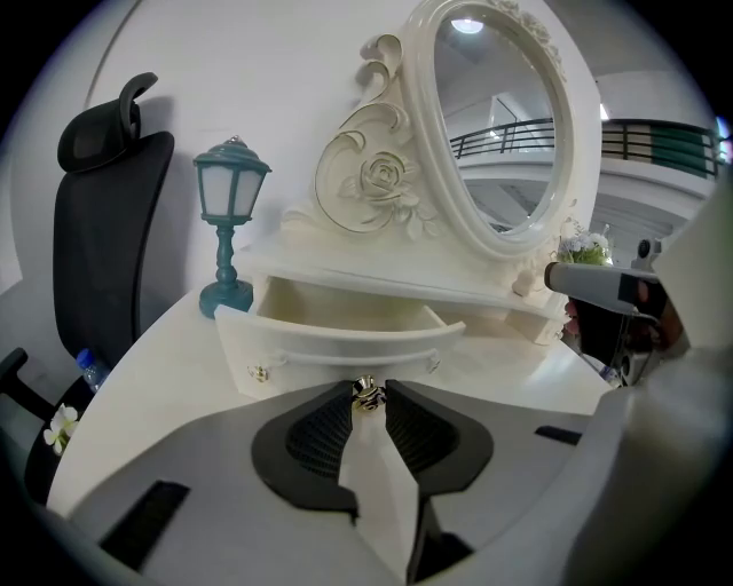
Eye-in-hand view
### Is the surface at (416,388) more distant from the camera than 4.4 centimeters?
Yes.

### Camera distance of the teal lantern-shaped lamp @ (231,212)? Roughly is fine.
Approximately 13 centimeters.

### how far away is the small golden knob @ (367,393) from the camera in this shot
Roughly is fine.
That's 10 centimeters.

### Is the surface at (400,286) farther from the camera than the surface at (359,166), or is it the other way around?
That would be the surface at (359,166).

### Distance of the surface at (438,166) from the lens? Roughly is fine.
I'd estimate 20 centimeters.

